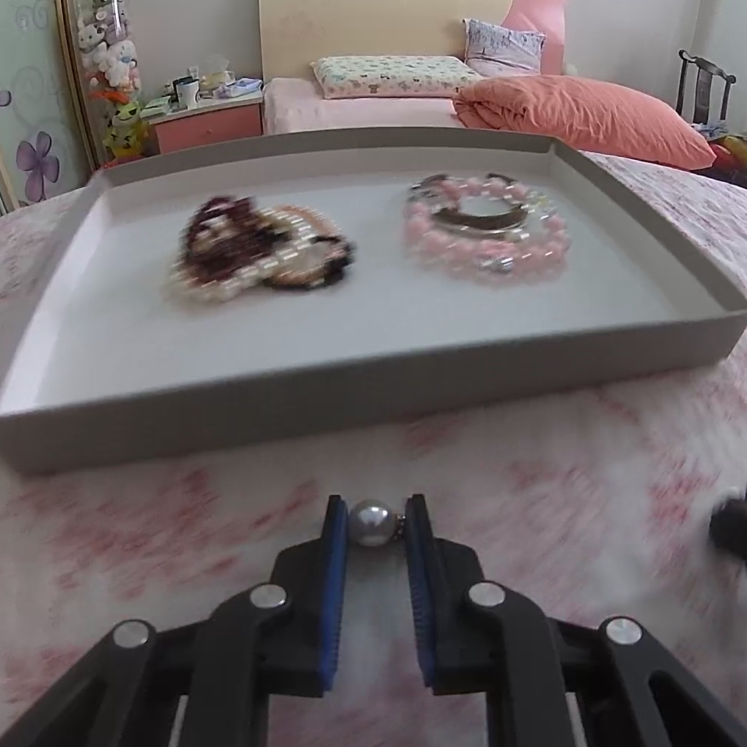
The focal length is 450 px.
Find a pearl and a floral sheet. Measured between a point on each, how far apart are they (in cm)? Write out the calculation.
Pearl: pixel (372, 524), depth ≈ 11.9 cm
Floral sheet: pixel (12, 583), depth ≈ 10.3 cm
Difference in the image plane ≈ 12.2 cm
Depth difference = 11.9 − 10.3 = 1.6 cm
Distance = √(difference in the image plane² + depth difference²) = √(12.2² + 1.6²) = 12.3 cm
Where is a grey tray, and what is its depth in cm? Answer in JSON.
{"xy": [306, 399], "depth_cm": 12.8}
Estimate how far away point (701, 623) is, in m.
0.103
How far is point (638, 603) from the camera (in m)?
0.110
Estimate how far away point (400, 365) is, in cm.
12.5
